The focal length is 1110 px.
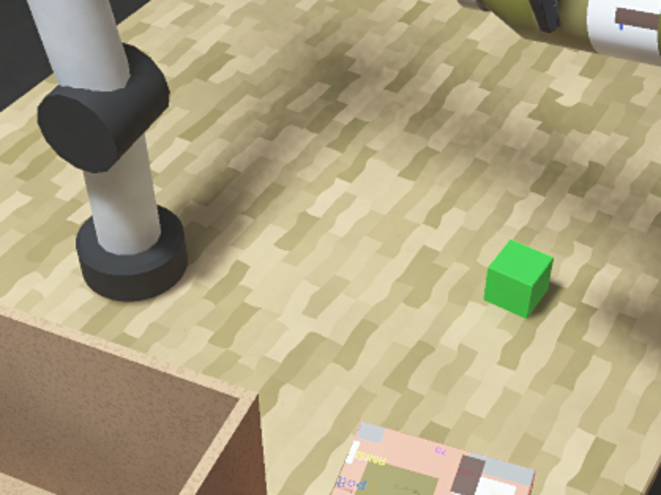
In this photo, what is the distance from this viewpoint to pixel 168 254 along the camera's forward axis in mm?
796

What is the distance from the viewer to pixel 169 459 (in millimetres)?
596

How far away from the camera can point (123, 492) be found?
645mm

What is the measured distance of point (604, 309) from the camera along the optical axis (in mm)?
799

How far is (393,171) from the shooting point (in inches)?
35.96

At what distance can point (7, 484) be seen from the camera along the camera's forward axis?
0.692 metres

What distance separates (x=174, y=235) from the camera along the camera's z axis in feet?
2.652

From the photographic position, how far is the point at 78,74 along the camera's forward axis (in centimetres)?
69.1

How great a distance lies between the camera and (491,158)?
3.032ft
